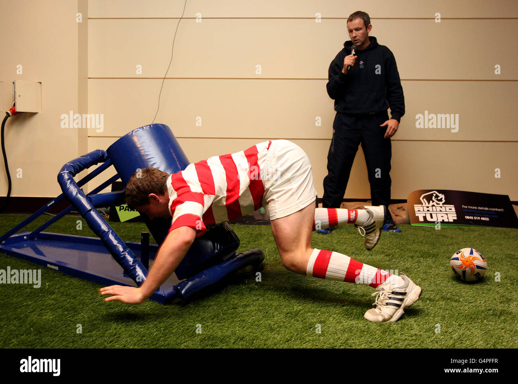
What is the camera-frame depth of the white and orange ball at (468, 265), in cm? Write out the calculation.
Edges: (450, 265), (487, 265)
Physical size across the view ≈ 18.2 cm
Size in the image = 487 − 450 = 37 px
Focal length ≈ 380 px
Distance = focal length × physical size ÷ size in the image = 380 × 18.2 ÷ 37 = 186.9 cm
